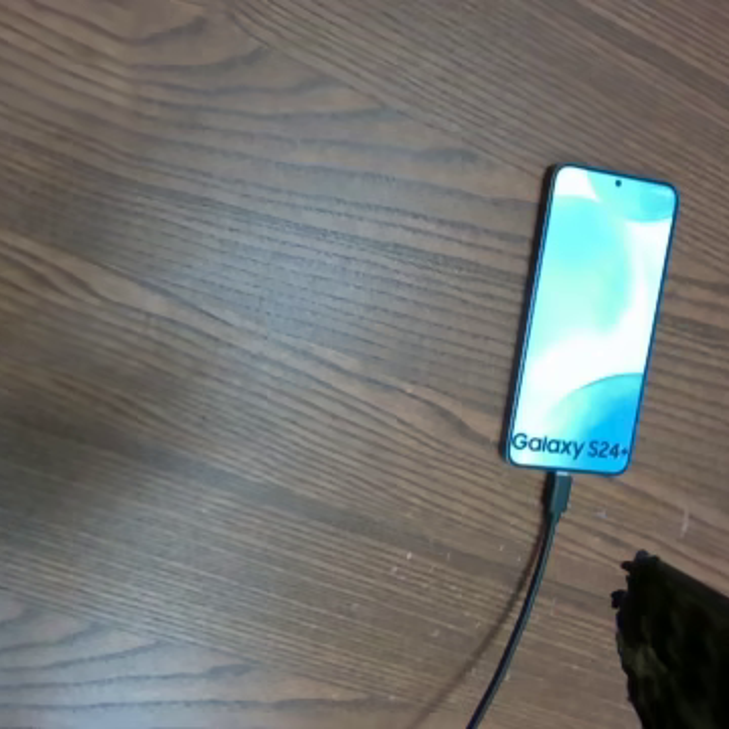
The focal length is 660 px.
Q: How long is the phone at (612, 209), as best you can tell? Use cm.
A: 15.6 cm.
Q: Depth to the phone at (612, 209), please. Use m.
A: I'd estimate 0.337 m.
